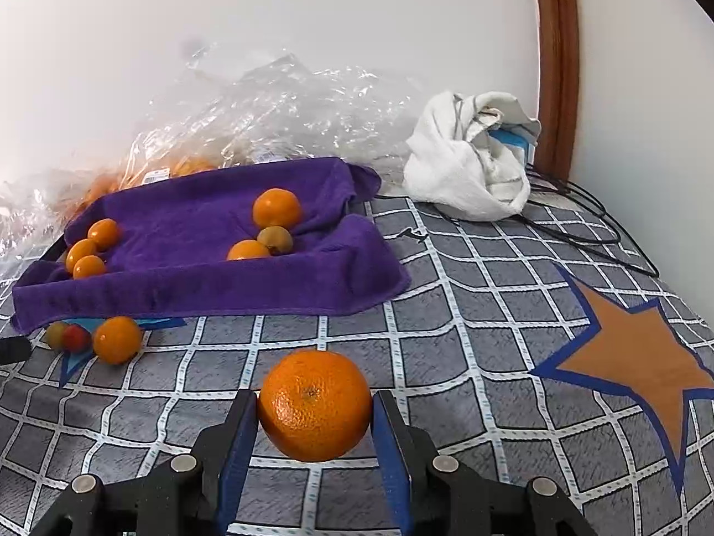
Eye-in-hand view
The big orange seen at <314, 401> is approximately 38 millimeters in width.
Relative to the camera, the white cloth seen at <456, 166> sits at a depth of 264 millimeters.
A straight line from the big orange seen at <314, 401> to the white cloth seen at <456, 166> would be 256 millimeters long.
